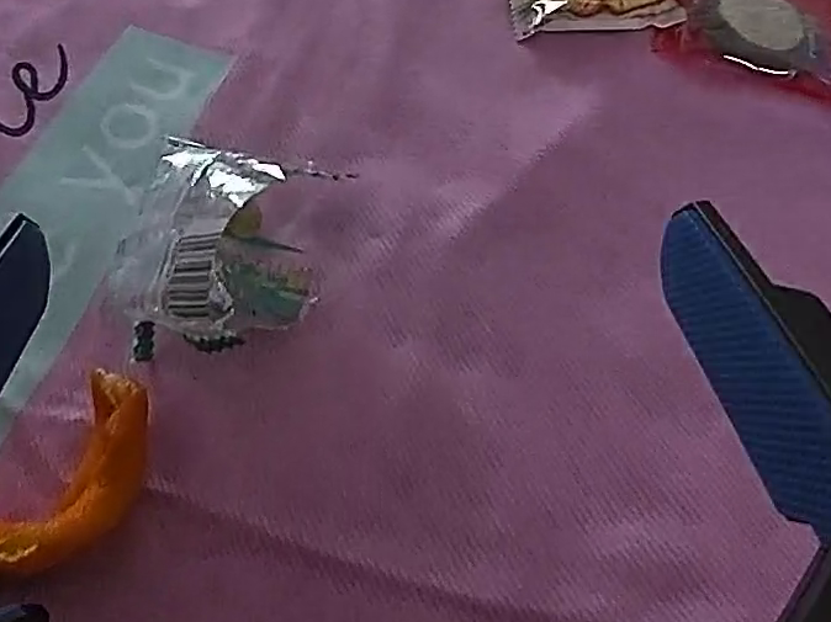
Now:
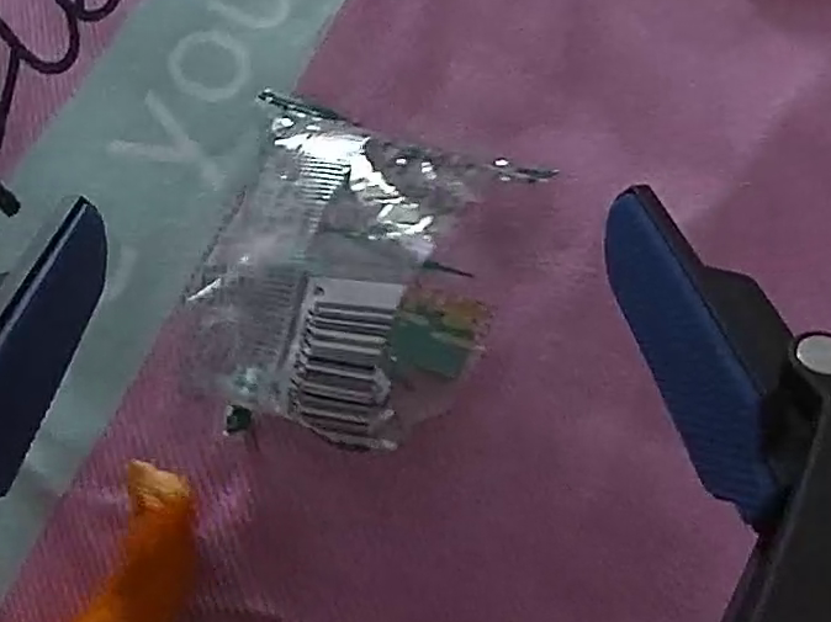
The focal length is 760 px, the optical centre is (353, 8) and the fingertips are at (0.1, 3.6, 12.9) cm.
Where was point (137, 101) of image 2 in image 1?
[77, 151]
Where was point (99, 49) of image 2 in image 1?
[49, 118]
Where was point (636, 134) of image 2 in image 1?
[439, 157]
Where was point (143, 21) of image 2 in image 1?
[81, 98]
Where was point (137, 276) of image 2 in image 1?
[77, 261]
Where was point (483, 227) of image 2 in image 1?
[315, 222]
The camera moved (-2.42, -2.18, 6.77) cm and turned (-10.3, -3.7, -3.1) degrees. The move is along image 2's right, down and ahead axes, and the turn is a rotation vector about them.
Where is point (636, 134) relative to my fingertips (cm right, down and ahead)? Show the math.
Match in image 1: (439, 157)
Lens distortion: too large to triangulate
Estimated depth: about 15.6 cm
Right of the camera: about 6.2 cm
Down from the camera: about 2.8 cm
From the fingertips = (right, down, depth) - fingertips = (6.2, 2.8, 15.6) - (0.1, 3.6, 12.9) = (6.1, -0.8, 2.7) cm
If I closed now, would that point be between the fingertips? no
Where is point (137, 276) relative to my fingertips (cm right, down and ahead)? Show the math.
Match in image 1: (77, 261)
Lens distortion: large, but it has little effect on this depth
Corrected for the turn = (77, 261) rotated by (10.3, 3.7, 3.1) degrees = (132, 100)
Disparity in y = 100 - 276 = -176 px
Pixels from centre = 100 - 8 = 92 px
Depth = (focal length * move down - pixels from centre * move ahead) / disparity = (760 * (-2.18) - 92 * 6.77) / (-176) = (-1656.8 - 622.84) / (-176) = -2279.64 / (-176) = 13.0 cm
Right of the camera: about -4.0 cm
Down from the camera: about 5.0 cm
From the fingertips = (right, down, depth) - fingertips = (-4.0, 5.0, 13.0) - (0.1, 3.6, 12.9) = (-4.1, 1.4, 0.1) cm
If I closed now, would that point be between the fingertips? maybe
